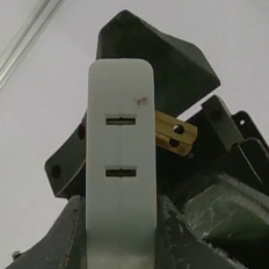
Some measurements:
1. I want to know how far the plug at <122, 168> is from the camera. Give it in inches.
4.8
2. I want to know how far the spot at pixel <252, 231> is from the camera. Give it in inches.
7.0
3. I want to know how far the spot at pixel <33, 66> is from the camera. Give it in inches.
40.1
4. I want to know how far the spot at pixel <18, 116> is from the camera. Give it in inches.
40.8
